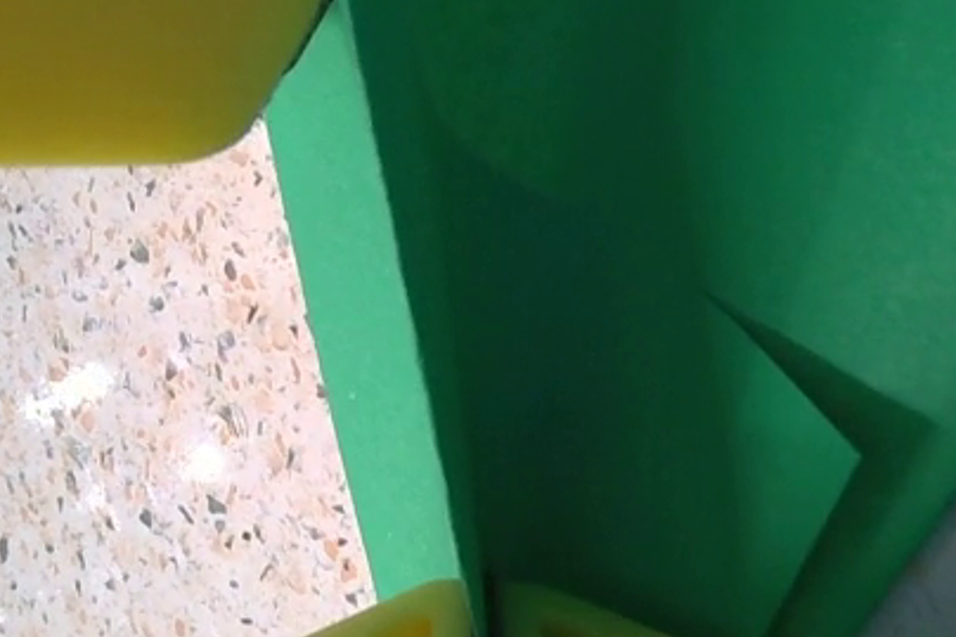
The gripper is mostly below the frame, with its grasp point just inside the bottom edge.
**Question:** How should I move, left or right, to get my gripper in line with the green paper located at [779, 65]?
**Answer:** Right

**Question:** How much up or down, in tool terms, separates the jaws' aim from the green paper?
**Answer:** 5.5 centimeters up

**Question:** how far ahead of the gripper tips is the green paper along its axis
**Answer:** 0.6 centimeters

